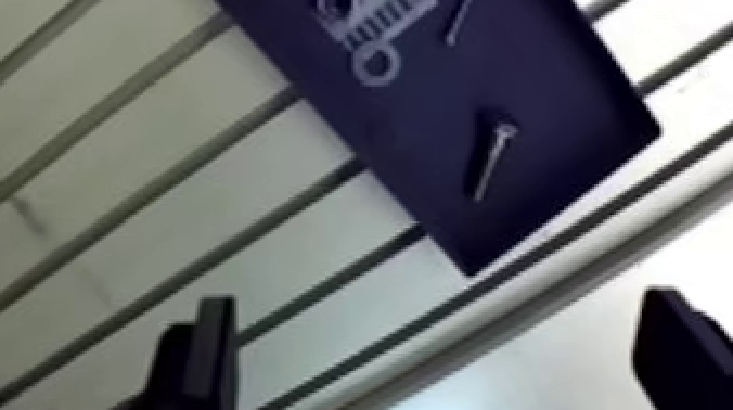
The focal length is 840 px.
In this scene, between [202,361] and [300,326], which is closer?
[202,361]

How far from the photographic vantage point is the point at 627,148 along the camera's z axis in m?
0.406

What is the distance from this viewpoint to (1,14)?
38.6 centimetres

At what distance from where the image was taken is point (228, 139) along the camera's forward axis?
1.403 feet

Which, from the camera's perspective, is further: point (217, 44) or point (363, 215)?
point (363, 215)

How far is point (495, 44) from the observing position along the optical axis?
400 millimetres

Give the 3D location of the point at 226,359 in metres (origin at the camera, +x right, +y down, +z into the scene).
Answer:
(-0.024, 0.027, 0.141)

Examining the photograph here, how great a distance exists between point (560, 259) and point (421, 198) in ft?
0.299

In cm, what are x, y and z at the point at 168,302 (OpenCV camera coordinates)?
(-11.2, 5.5, 45.9)

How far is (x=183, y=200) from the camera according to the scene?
43.3cm

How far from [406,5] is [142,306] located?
0.226m

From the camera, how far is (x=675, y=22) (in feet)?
1.322

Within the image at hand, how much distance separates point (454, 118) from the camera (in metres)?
0.414

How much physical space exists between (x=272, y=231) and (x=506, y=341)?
0.476 feet

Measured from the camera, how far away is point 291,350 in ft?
1.549

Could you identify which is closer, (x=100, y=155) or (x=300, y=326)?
(x=100, y=155)

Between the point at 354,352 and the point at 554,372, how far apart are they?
0.385 ft

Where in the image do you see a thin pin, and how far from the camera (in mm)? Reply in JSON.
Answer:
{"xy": [460, 14], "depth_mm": 389}

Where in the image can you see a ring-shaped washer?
[378, 66]
